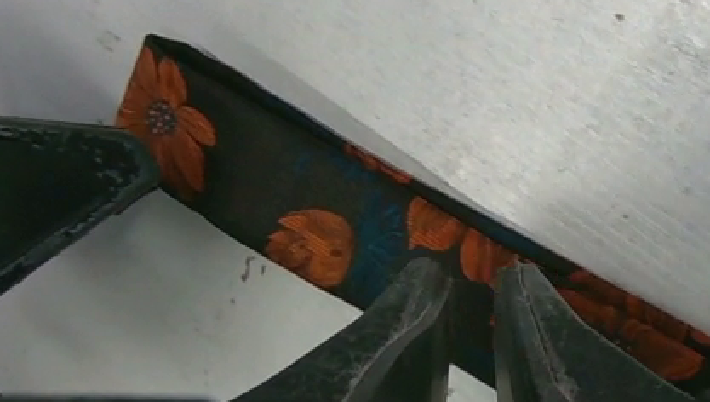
<question>Is pixel column 353, row 304 or is pixel column 375, row 377 the farther one from the camera?</question>
<answer>Pixel column 353, row 304.</answer>
<question>Is pixel column 547, row 215 or is pixel column 315, row 382 the farther one from the camera?</question>
<answer>Pixel column 547, row 215.</answer>
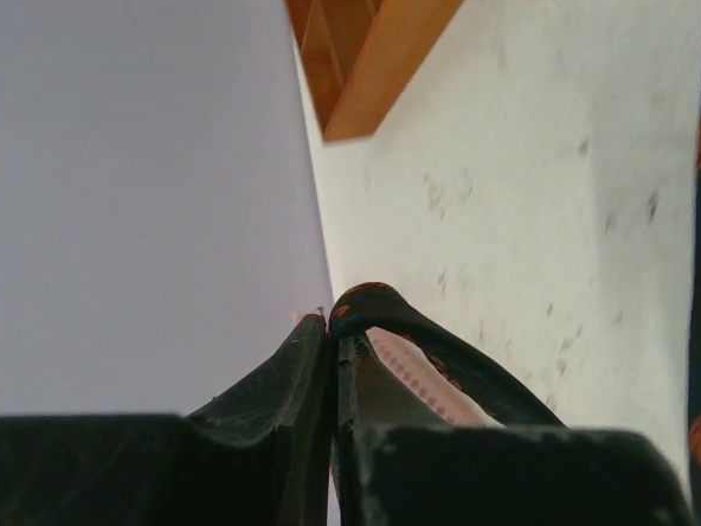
<question>Is pixel column 396, row 126 or is pixel column 194, row 117 the farther one from the camera?</question>
<answer>Pixel column 194, row 117.</answer>
<question>Is pixel column 205, row 239 or is pixel column 566, row 172 the farther one from the camera?</question>
<answer>Pixel column 205, row 239.</answer>
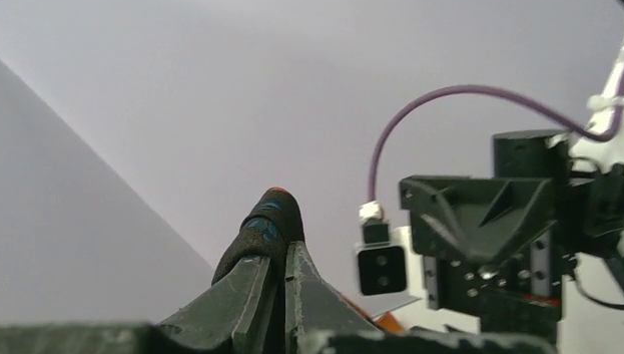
<question>Is pixel column 555, row 160 or is pixel column 153, row 233 the farther one from the camera?</question>
<answer>Pixel column 153, row 233.</answer>
